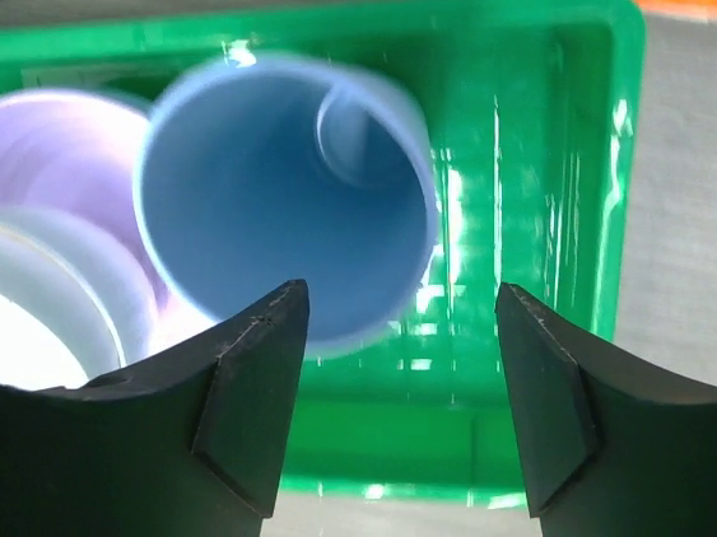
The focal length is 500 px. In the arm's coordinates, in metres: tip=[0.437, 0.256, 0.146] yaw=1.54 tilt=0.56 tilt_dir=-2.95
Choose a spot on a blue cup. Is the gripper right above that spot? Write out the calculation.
Blue cup: pixel (284, 168)
Going straight down, the gripper lands at: (400, 291)
Gap right in the image ~ -0.064 m
Gap up in the image ~ 0.019 m
Image right, in the arm's axes = (cos(yaw), sin(yaw)) = (cos(1.54), sin(1.54)) = (0.031, 1.000)
Image up, in the arm's axes = (-sin(yaw), cos(yaw)) = (-1.000, 0.031)
Move = gap right * image right + gap up * image up = -0.064 * (0.031, 1.000) + 0.019 * (-1.000, 0.031) = (-0.021, -0.063) m
New position = tip + move = (0.437, 0.256) + (-0.021, -0.063) = (0.416, 0.193) m
Length of the move = sqrt((-0.021)**2 + (-0.063)**2) = 0.066 m
Lined up (within 0.02 m)? 0.066 >= 0.02, so no
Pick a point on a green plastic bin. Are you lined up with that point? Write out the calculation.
Green plastic bin: pixel (525, 79)
Going straight down, the gripper lands at: (400, 291)
Gap right in the image ~ 0.041 m
Gap up in the image ~ 0.056 m
Image right, in the arm's axes = (cos(yaw), sin(yaw)) = (cos(1.54), sin(1.54)) = (0.031, 1.000)
Image up, in the arm's axes = (-sin(yaw), cos(yaw)) = (-1.000, 0.031)
Move = gap right * image right + gap up * image up = 0.041 * (0.031, 1.000) + 0.056 * (-1.000, 0.031) = (-0.055, 0.043) m
New position = tip + move = (0.437, 0.256) + (-0.055, 0.043) = (0.382, 0.299) m
Length of the move = sqrt((-0.055)**2 + 0.043**2) = 0.070 m
Lined up (within 0.02 m)? 0.070 >= 0.02, so no
